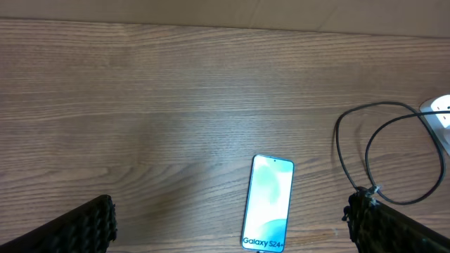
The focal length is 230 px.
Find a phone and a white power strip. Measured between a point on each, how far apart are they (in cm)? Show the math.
Phone: at (264, 229), depth: about 38.6 cm
White power strip: at (436, 105), depth: about 45.5 cm
Gap in the image plane: about 42.0 cm
Depth gap = 45.5 - 38.6 = 6.9 cm
Distance = sqrt(gap in the image plane^2 + depth gap^2) = sqrt(42.0^2 + 6.9^2) = 42.6 cm
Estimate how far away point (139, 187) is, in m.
0.371
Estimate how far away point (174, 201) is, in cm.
37.6
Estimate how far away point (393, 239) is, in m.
0.075
